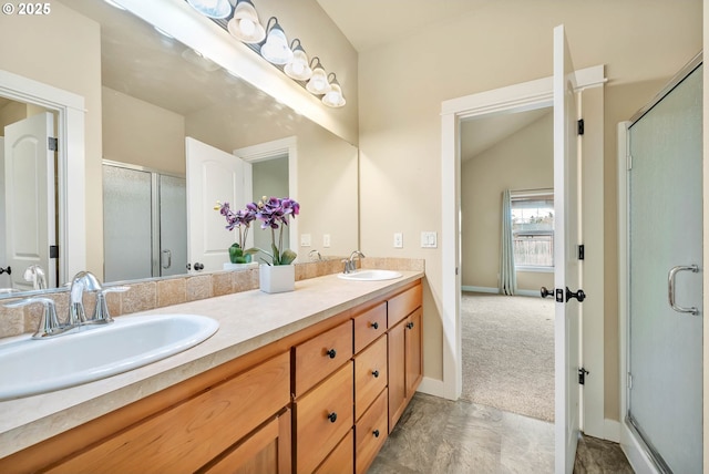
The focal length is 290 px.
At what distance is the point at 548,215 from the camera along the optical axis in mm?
5359

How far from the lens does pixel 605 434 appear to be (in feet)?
5.24

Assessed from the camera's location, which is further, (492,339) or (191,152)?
(492,339)

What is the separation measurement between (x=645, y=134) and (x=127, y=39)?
2.26 metres

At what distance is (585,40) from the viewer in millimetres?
1652

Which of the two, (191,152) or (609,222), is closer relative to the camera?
(191,152)

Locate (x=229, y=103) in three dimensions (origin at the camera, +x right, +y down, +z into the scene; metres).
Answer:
(-0.62, -0.66, 1.42)

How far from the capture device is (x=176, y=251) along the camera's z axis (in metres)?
1.18

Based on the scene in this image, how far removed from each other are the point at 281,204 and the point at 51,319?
0.84 m

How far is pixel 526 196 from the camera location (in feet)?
17.9

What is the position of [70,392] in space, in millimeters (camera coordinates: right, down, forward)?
(-466, 255, 472)

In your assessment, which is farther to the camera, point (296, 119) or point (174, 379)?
point (296, 119)

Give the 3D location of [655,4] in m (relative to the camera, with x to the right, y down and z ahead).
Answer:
(1.57, -1.21, 1.50)

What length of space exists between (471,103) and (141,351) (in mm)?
2152

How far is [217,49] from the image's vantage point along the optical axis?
1.34 meters

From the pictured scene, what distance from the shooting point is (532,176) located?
17.6 feet

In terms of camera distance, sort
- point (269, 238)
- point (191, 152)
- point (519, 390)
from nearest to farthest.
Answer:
1. point (191, 152)
2. point (269, 238)
3. point (519, 390)

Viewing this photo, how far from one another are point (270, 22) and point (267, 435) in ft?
6.16

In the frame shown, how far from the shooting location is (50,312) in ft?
2.36

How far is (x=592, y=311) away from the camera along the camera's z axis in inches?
63.9

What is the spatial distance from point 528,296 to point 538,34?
4.75m

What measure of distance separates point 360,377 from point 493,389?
4.74ft

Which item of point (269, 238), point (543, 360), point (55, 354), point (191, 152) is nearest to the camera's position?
point (55, 354)
